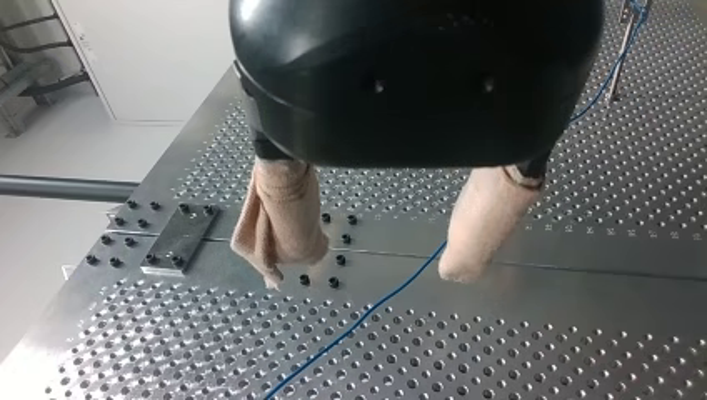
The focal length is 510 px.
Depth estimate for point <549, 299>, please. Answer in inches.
About 18.4 inches.
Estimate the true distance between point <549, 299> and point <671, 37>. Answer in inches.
About 23.3 inches.
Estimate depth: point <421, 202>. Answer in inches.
About 22.9 inches.
